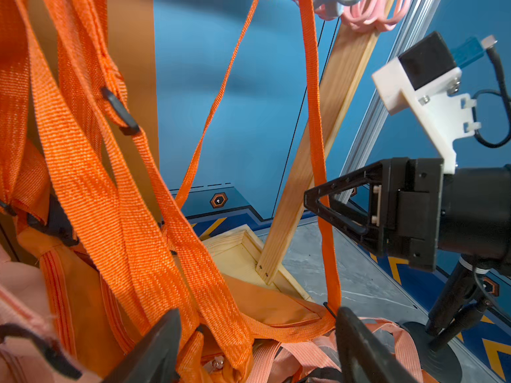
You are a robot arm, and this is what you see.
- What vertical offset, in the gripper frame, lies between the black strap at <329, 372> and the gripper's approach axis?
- 0.292m down
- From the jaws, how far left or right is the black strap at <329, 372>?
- 0.106m right
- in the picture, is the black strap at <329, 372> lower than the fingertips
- yes
